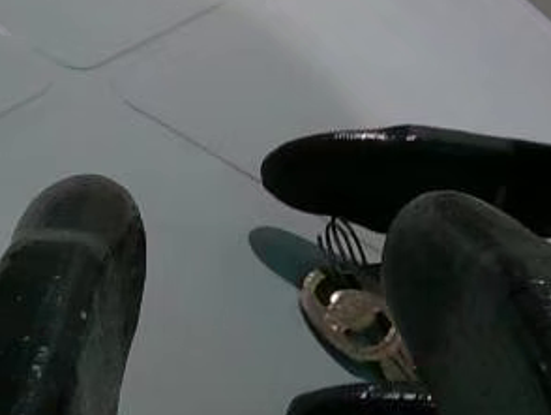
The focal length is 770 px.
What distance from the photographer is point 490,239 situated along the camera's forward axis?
85 millimetres

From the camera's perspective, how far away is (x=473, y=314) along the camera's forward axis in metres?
0.081

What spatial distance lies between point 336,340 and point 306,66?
129mm

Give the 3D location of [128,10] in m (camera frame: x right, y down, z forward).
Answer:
(-0.048, -0.064, 0.238)

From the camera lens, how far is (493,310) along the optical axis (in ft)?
0.253

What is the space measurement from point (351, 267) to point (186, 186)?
0.047m

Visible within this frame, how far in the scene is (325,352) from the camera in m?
0.169

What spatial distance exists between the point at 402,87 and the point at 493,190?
0.398 ft

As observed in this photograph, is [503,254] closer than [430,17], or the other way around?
[503,254]

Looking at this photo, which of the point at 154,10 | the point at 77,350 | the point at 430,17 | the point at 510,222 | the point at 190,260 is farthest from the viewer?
the point at 430,17

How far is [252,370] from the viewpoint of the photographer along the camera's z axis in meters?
0.150

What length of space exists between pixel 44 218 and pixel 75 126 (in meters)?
0.093

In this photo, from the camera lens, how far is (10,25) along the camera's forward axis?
19.7cm

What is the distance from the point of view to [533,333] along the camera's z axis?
0.230ft

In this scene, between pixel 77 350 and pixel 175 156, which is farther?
pixel 175 156

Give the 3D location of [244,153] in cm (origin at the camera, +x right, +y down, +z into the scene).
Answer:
(-0.9, -1.5, 20.9)

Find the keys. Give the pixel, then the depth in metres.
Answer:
(357, 310), 0.182 metres

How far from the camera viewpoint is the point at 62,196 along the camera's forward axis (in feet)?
0.324
